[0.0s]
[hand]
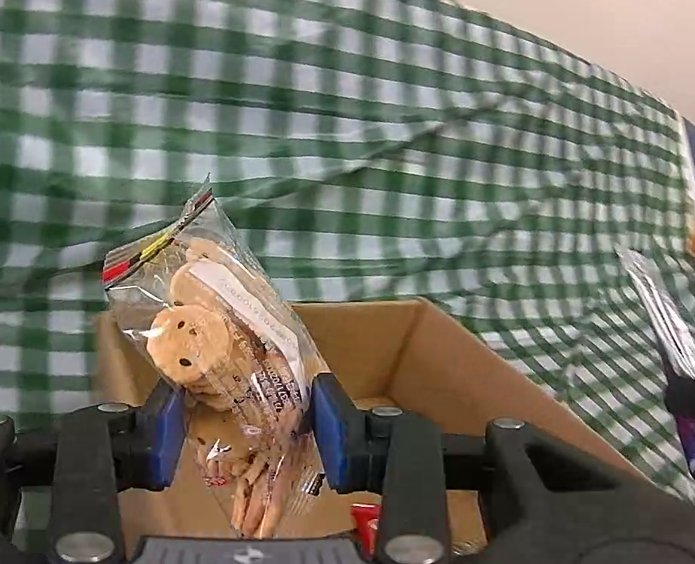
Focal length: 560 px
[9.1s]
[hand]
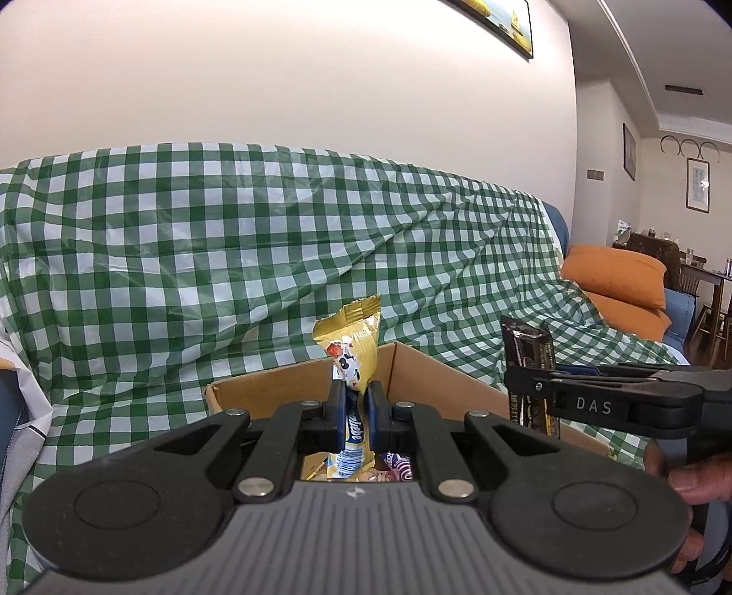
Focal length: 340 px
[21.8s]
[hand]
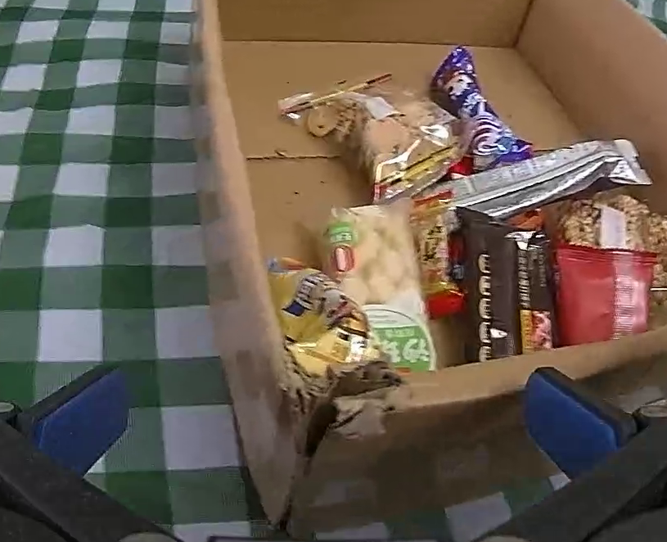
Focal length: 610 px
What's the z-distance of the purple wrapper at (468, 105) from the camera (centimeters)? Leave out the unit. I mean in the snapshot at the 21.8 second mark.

36.5

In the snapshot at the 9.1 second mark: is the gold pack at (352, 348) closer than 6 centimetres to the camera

No.

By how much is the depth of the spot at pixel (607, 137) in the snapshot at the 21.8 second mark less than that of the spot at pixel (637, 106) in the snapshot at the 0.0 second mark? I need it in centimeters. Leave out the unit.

67.9

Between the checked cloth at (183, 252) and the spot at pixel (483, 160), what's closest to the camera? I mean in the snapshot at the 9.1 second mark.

checked cloth at (183, 252)

